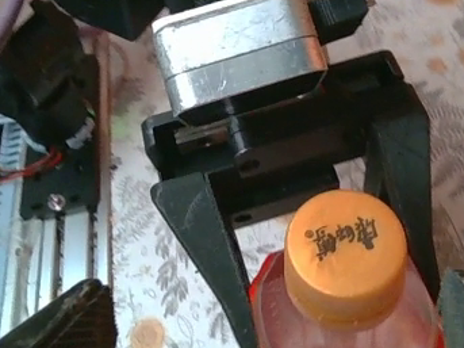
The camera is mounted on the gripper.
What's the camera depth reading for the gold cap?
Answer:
124 mm from the camera.
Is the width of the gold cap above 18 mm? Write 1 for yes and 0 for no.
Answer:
1
